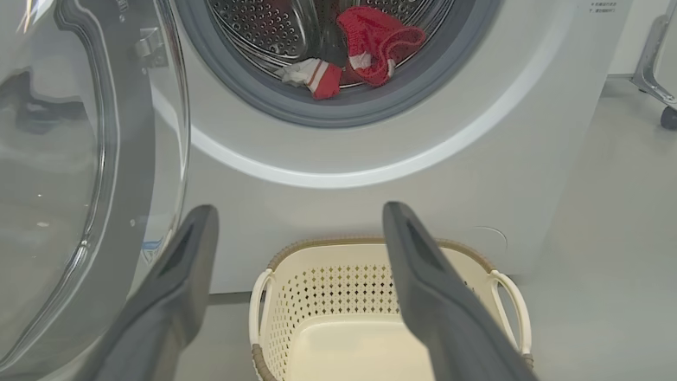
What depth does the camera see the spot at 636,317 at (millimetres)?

626 millimetres

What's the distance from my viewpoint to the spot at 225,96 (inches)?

16.7 inches

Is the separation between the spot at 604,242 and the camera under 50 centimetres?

no

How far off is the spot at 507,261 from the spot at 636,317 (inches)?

7.5 inches

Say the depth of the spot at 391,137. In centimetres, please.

47.9 centimetres

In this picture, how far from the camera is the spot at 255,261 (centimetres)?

55.9 centimetres

